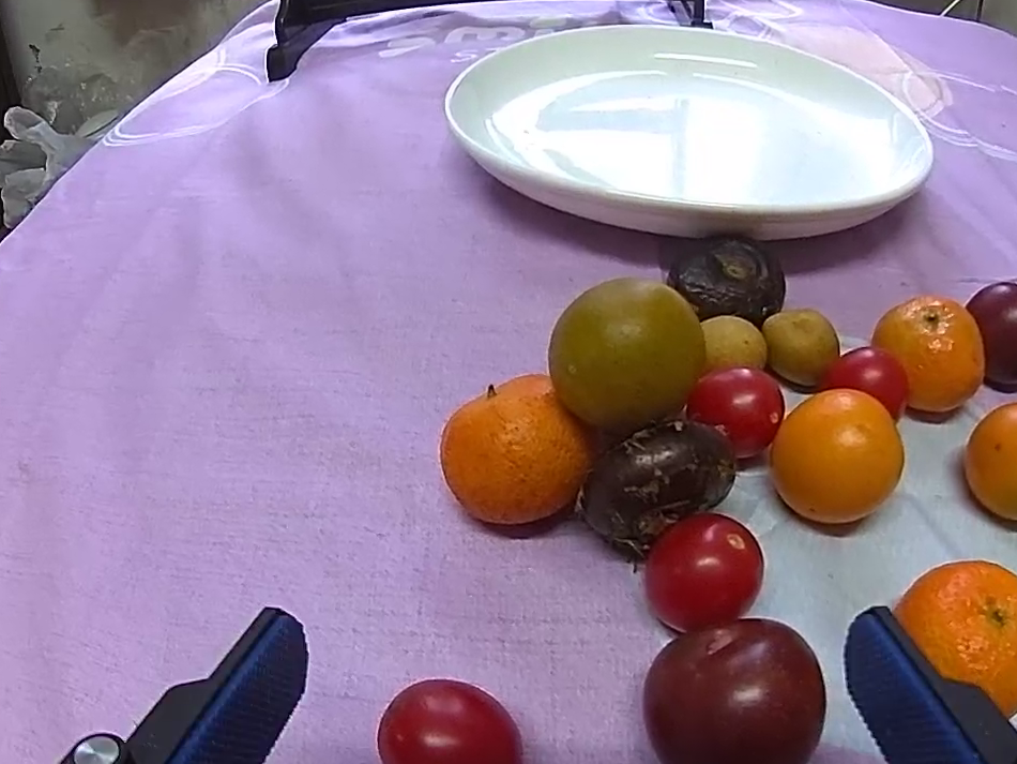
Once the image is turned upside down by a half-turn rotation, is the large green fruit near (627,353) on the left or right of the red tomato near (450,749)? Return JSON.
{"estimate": "left"}
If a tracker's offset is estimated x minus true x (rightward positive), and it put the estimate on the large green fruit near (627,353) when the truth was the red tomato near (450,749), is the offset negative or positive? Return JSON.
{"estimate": "positive"}
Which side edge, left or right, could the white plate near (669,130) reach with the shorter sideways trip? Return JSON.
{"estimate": "right"}
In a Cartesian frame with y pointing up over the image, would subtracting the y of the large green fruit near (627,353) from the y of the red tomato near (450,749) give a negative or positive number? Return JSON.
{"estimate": "negative"}
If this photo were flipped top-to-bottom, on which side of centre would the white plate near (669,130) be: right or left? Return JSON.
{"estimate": "right"}
